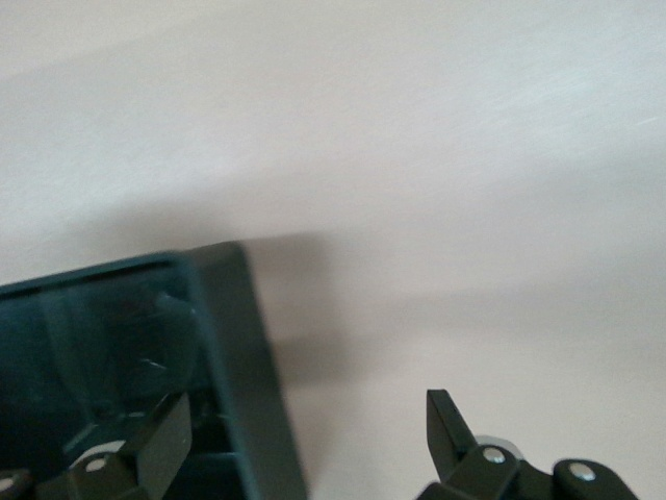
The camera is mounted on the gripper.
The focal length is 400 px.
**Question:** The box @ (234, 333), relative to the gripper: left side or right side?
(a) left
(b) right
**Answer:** a

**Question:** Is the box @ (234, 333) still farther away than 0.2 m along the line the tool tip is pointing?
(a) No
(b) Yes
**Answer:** a

